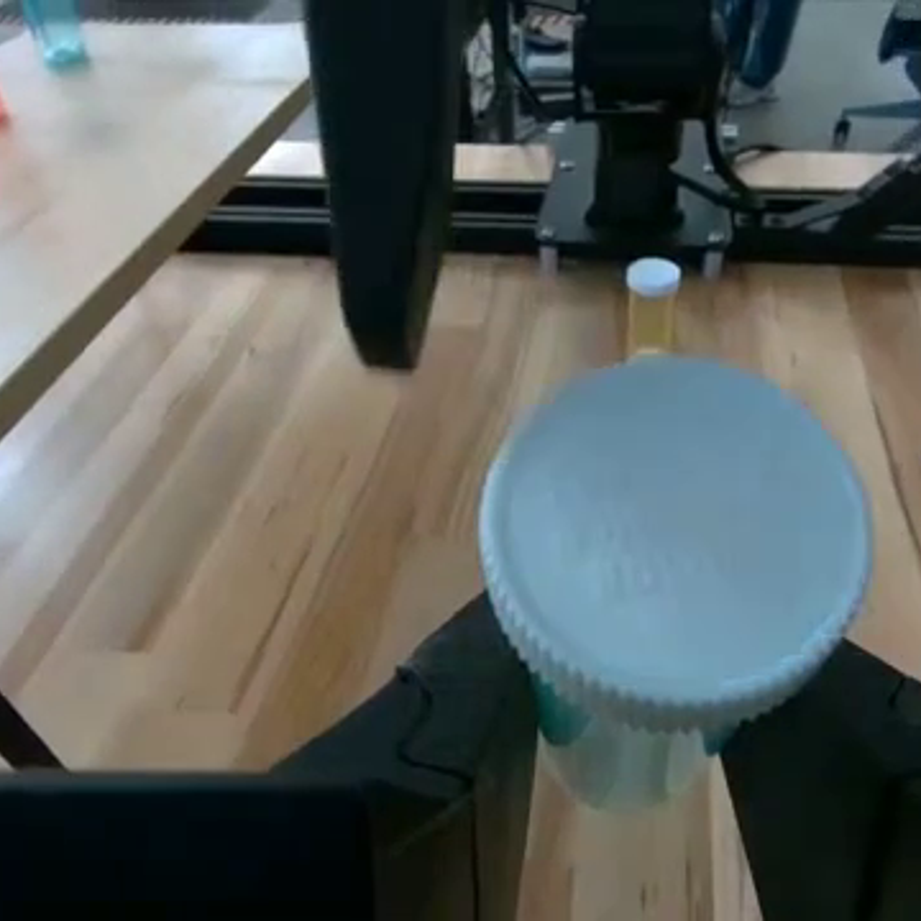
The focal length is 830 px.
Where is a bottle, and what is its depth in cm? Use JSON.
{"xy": [671, 587], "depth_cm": 5.9}
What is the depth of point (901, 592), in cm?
33.7
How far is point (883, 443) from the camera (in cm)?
40.4
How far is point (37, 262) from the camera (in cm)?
26.7
